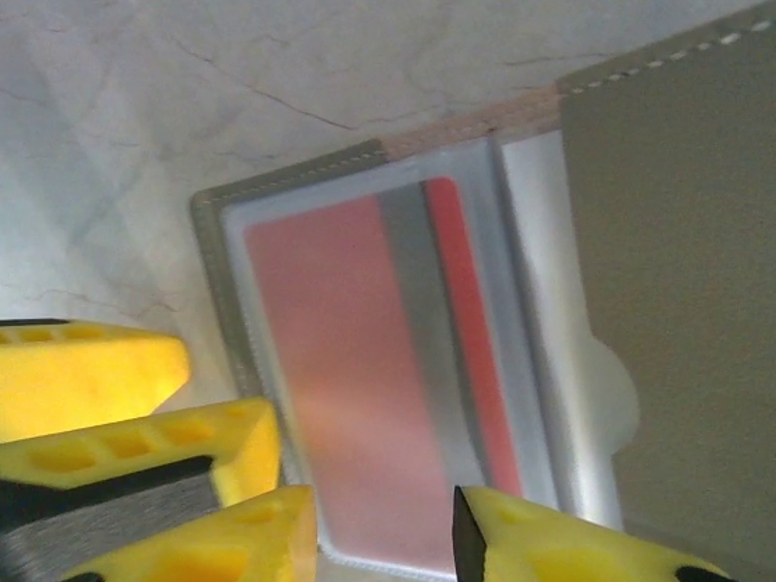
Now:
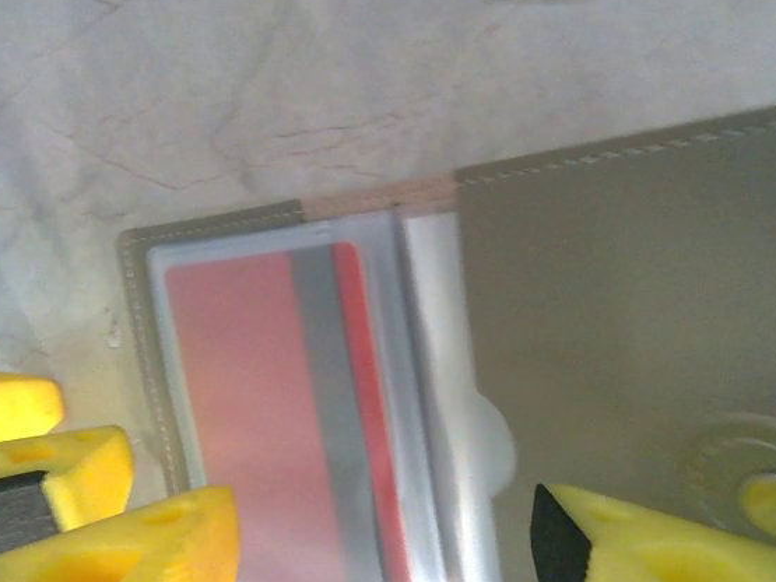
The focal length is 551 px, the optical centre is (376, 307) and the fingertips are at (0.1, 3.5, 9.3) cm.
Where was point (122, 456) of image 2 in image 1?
[275, 431]
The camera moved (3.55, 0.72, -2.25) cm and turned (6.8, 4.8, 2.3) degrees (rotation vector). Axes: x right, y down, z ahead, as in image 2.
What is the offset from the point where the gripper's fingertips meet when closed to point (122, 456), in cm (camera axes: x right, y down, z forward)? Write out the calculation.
Same point in image 1: (275, 431)
Lens distortion: small
With the camera's turn undone = (275, 431) rotated by (-6.8, -4.8, -2.3) degrees = (229, 510)
Parallax in x = 229 - 122 = 107 px
Pixels from centre = 229 - 376 = -147 px
Depth = (focal length * move right - pixels from centre * move ahead) / parallax = (551 * 3.55 - (-147) * (-2.25)) / 107 = (1956.05 - 330.75) / 107 = 1625.3 / 107 = 15.2 cm
Right of the camera = (x - centre x) * depth / focal length = (122 - 376) * 15.2 / 551 = -7.0 cm
Down from the camera = (y - centre y) * depth / focal length = (456 - 307) * 15.2 / 551 = 4.1 cm
From the fingertips = (right, down, depth) - fingertips = (-7.0, 4.1, 15.2) - (0.1, 3.5, 9.3) = (-7.1, 0.6, 5.9) cm
Would closing now pinch that exact spot? no
